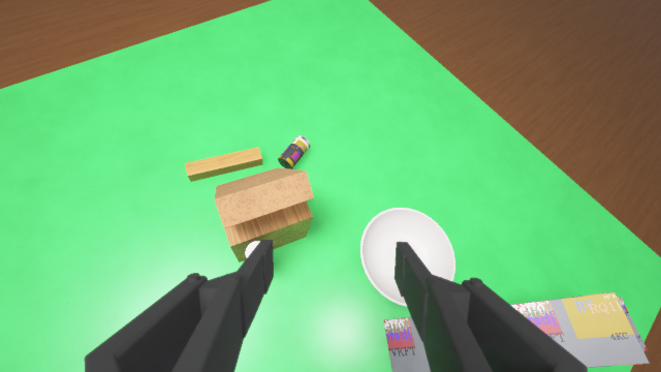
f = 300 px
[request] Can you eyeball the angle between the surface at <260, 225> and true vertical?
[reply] 90 degrees
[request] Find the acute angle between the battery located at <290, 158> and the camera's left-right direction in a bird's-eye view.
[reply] 58 degrees
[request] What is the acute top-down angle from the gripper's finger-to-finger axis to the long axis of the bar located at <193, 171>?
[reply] 22 degrees
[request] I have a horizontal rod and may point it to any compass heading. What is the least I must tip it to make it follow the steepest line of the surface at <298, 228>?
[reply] 90 degrees
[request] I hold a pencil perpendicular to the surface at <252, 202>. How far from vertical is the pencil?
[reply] 32 degrees
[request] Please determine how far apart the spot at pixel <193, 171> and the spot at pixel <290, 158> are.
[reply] 0.134 m
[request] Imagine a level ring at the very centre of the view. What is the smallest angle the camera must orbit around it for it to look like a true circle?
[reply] 28 degrees
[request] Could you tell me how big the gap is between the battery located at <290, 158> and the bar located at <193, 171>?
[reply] 0.022 m
